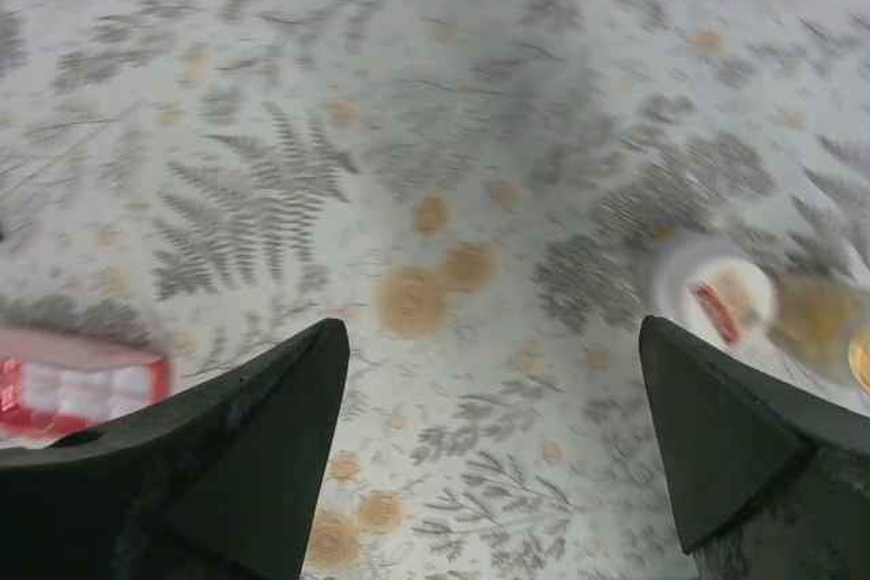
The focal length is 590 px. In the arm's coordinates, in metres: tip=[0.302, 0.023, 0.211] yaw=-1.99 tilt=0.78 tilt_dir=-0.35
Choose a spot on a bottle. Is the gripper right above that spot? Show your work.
Bottle: pixel (704, 287)
Where the gripper would land: (519, 254)
Offset right in the picture ≈ 0.082 m
Offset up in the picture ≈ -0.004 m
Picture right, in the arm's axes = (cos(yaw), sin(yaw)) = (cos(-1.99), sin(-1.99)) = (-0.407, -0.913)
Picture up, in the arm's axes = (-sin(yaw), cos(yaw)) = (0.913, -0.407)
Move = offset right * picture right + offset up * picture up = 0.082 * (-0.407, -0.913) + (-0.004) * (0.913, -0.407) = (-0.037, -0.073) m
New position = tip + move = (0.302, 0.023) + (-0.037, -0.073) = (0.265, -0.050) m
Length of the move = sqrt((-0.037)^2 + (-0.073)^2) = 0.082 m
Lined up (within 0.02 m)? 0.082 >= 0.02, so no
